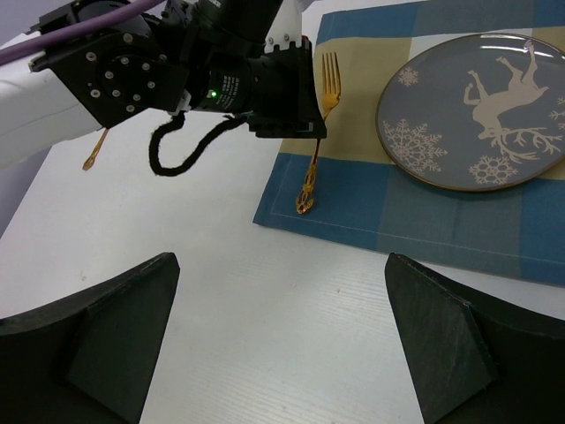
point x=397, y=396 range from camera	325 millimetres
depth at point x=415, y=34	473 millimetres
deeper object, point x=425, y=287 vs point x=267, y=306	point x=267, y=306
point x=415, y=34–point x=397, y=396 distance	449 millimetres
